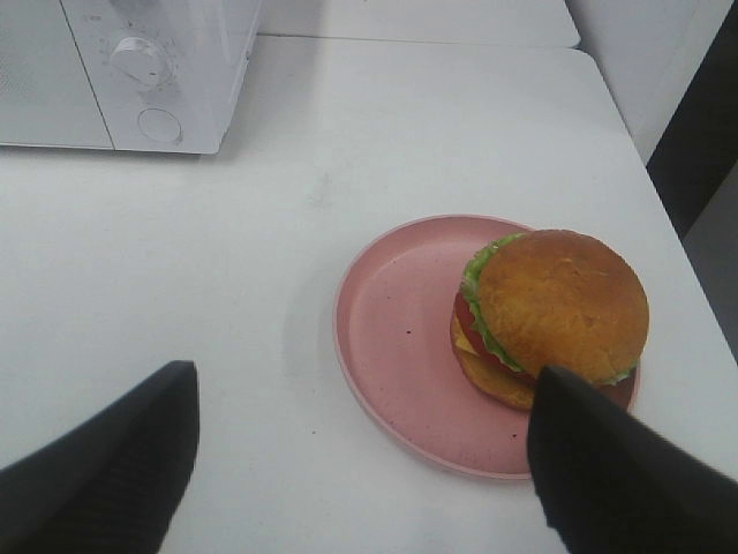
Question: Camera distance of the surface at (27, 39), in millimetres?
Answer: ~427 millimetres

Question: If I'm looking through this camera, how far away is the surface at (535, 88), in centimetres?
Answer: ~62.6 centimetres

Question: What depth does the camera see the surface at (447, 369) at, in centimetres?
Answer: ~39.5 centimetres

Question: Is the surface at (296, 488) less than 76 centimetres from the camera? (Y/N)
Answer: Y

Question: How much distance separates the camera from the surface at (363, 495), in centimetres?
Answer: ~34.3 centimetres

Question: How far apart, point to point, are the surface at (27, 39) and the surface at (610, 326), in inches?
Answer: ~17.5 inches

